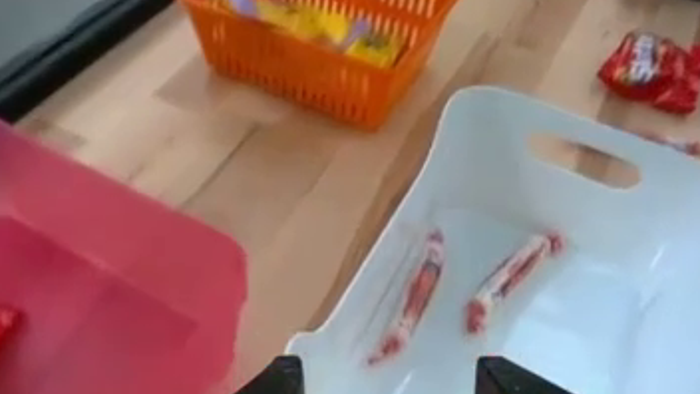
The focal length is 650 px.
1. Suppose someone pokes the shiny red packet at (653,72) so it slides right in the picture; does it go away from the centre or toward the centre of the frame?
Away from the centre.
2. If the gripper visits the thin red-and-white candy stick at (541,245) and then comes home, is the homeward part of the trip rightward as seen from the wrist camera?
No.
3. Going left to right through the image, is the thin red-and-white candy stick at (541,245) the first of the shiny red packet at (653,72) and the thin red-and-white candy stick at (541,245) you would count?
Yes.
